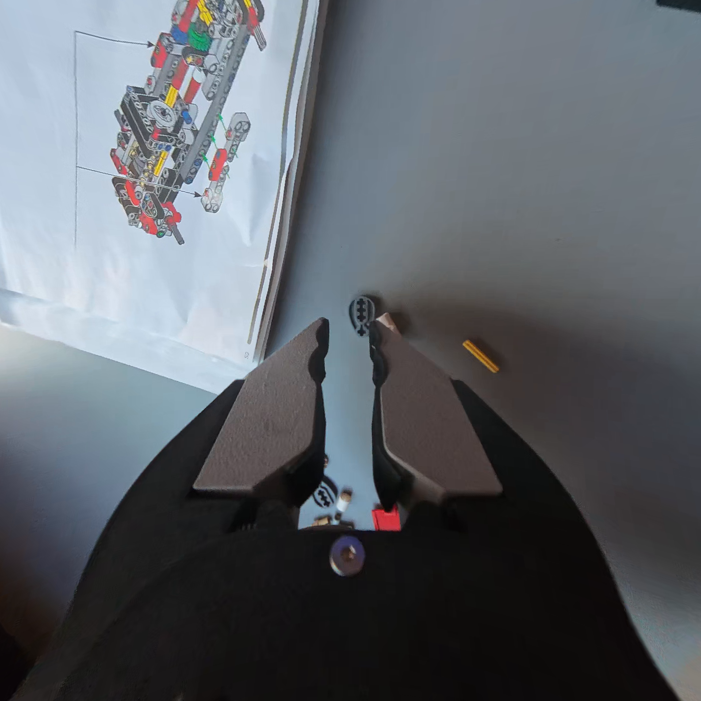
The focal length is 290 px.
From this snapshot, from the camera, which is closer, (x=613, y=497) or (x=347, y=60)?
(x=347, y=60)

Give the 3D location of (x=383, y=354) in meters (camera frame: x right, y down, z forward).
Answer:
(0.012, 0.002, 0.106)

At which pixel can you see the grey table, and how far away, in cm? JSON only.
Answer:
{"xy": [493, 190], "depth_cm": 14.6}

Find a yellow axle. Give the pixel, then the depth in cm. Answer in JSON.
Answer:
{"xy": [481, 356], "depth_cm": 15.8}

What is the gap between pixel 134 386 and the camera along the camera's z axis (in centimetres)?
19.9

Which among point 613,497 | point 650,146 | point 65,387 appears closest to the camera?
point 650,146

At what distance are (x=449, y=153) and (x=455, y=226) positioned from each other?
3.4 centimetres

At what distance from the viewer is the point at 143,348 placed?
0.615ft

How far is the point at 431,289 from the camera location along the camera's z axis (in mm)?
160

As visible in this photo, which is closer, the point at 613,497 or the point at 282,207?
the point at 282,207

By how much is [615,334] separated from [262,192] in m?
0.192

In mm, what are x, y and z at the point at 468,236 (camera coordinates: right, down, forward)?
(61, -59, 152)

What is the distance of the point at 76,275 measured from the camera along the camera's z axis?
0.176 metres

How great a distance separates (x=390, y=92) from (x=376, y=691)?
20.0cm

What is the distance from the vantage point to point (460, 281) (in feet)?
0.513

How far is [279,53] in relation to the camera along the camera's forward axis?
12.8cm

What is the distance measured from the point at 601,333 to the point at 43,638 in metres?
0.503

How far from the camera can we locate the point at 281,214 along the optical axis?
0.144 m

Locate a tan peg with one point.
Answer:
[390, 322]

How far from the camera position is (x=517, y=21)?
0.429 feet
